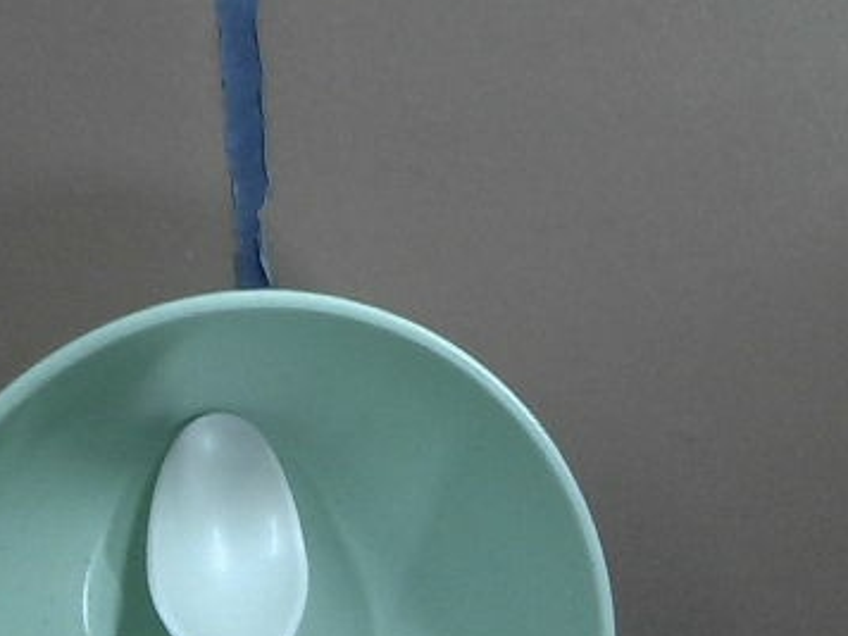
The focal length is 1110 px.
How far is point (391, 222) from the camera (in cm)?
25.3
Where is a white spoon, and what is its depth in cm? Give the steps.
Position in the image: (227, 575)
Opposite edges: (160, 616), (301, 616)
Span in the image = 301 − 160 = 141 px
Physical span ≈ 2.8 cm
Distance = focal length × physical span / span in the image = 1110 × 2.8 / 141 = 22.0 cm
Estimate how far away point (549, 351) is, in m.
0.26
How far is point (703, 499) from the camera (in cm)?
27.2
